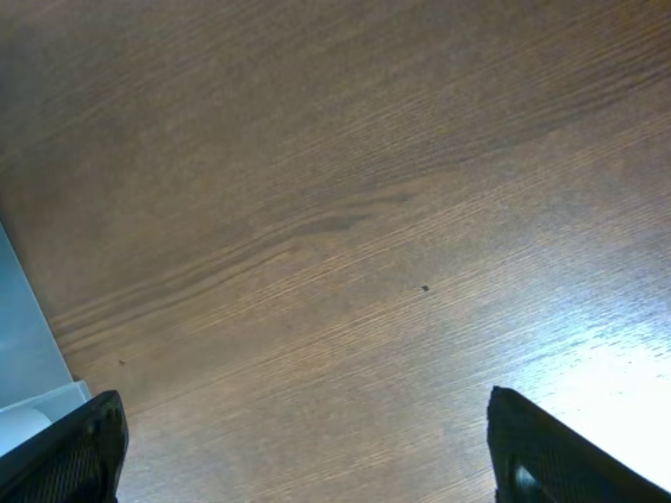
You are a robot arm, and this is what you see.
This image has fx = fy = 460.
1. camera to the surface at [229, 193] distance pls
The camera is 14.3 in from the surface at [229, 193].
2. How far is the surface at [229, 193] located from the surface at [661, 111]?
Roughly 13.0 in.
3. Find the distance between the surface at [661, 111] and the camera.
Close to 13.9 in.
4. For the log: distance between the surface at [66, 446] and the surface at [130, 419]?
roughly 13.6 in
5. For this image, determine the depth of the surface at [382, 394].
Around 14.3 in.
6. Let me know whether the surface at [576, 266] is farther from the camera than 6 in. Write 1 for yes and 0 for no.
1
